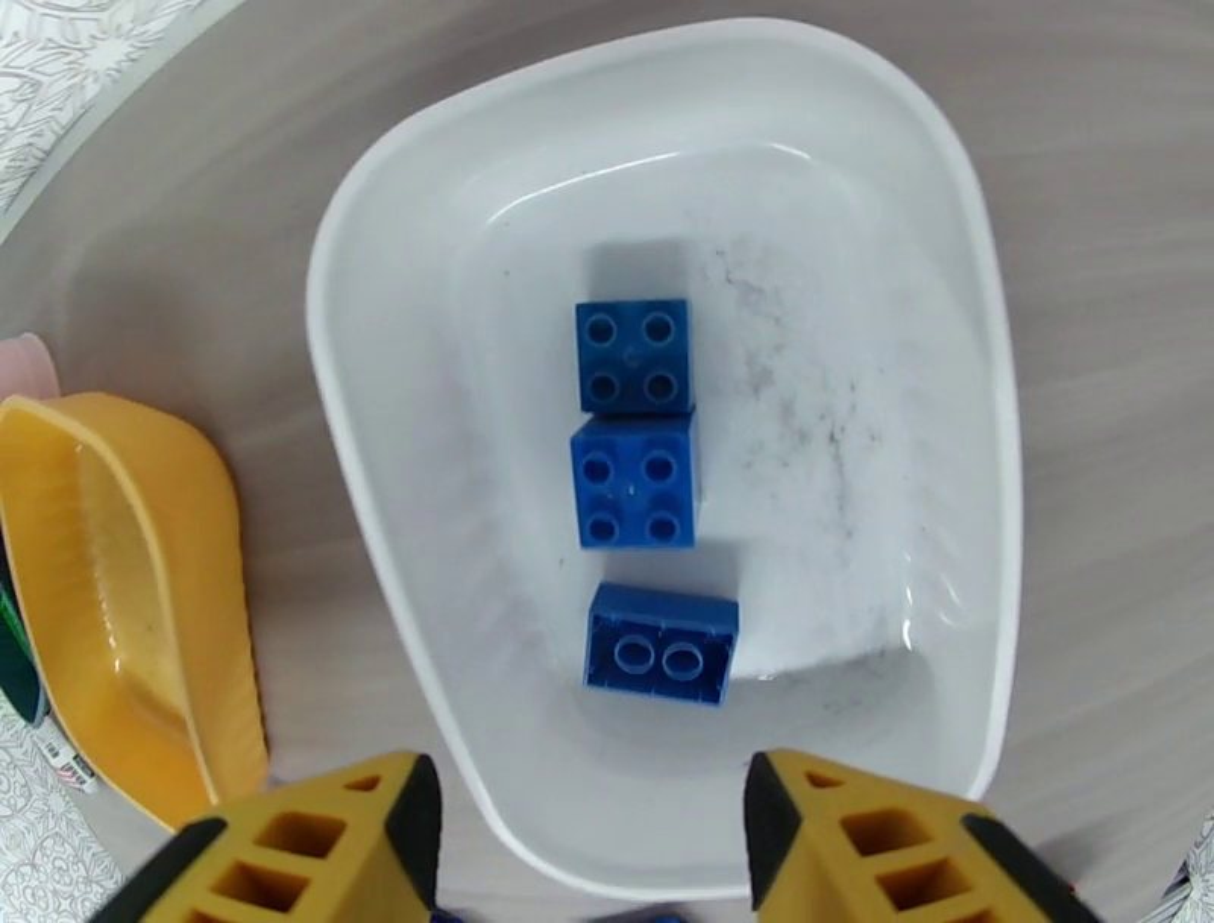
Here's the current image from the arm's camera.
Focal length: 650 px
Input: Going by the image alone, is the white tray at pixel column 751, row 167 on the right or the left of the yellow tray at pixel column 141, row 582?
Output: Right
Input: Is the blue plastic brick at pixel column 654, row 642 to the right of the yellow tray at pixel column 141, row 582 or to the left of it, in the image?
Output: Right
Input: depth check: moving the yellow tray at pixel column 141, row 582 to the white tray at pixel column 751, row 167, does it go closer to the camera or farther from it?
Output: Closer
Input: Is the blue plastic brick at pixel column 654, row 642 over 7.5 cm across? (yes/no)
Output: No
